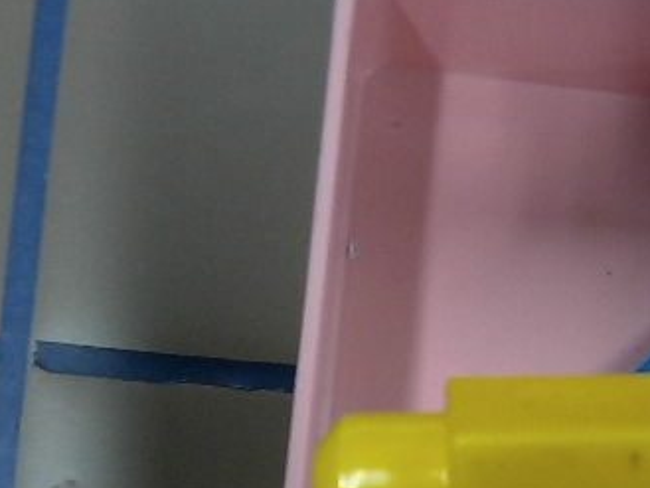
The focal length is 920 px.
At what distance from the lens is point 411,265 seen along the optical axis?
1.036 ft

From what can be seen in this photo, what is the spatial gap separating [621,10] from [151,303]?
0.588 ft

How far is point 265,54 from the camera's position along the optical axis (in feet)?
1.050

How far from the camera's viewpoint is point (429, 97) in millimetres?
316

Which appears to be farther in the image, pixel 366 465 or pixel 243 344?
pixel 243 344

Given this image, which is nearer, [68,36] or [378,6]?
[378,6]

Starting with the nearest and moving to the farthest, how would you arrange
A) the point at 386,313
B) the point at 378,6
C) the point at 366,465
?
the point at 366,465 → the point at 378,6 → the point at 386,313

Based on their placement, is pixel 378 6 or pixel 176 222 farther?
pixel 176 222

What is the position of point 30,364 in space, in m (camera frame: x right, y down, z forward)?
(-0.097, 0.040, 0.320)

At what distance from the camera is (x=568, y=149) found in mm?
317

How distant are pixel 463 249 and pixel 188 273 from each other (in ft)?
0.309

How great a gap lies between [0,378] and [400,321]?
13.4 centimetres

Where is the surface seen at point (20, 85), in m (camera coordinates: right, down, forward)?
(-0.099, -0.052, 0.320)

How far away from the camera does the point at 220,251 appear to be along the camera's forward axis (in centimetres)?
32.0

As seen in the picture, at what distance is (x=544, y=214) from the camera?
0.316 metres

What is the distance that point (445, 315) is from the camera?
0.316m

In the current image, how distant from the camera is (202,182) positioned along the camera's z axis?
1.049 ft

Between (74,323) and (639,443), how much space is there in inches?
9.35

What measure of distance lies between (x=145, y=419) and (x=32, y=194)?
84mm

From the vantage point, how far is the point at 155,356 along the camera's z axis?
0.319 meters

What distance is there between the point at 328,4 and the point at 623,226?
5.06 inches

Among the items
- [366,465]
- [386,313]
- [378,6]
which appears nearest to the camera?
[366,465]

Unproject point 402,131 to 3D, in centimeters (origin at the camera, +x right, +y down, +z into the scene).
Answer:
(2.7, -3.9, 31.6)
